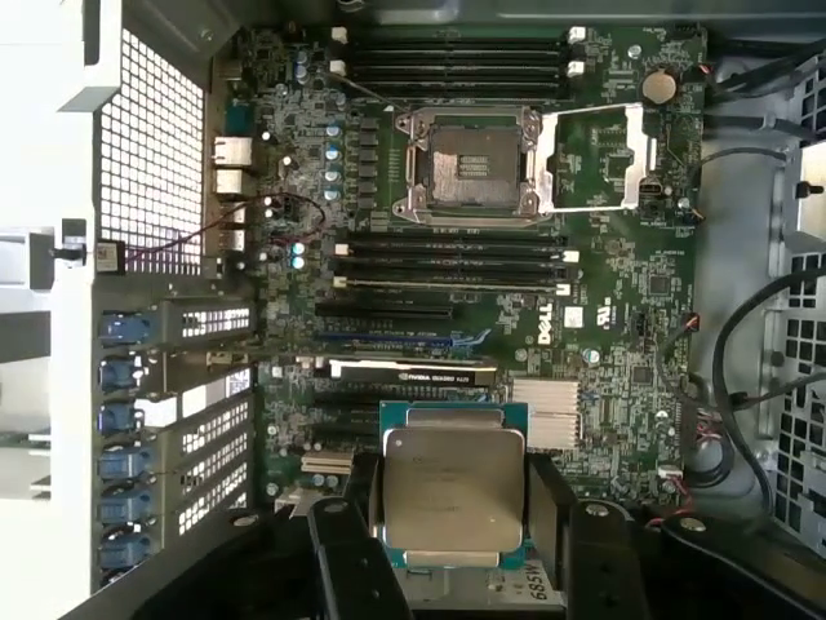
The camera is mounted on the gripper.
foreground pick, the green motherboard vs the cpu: cpu
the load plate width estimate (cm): 7.5
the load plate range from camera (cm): 32.5
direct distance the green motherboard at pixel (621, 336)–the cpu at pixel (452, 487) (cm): 21.7
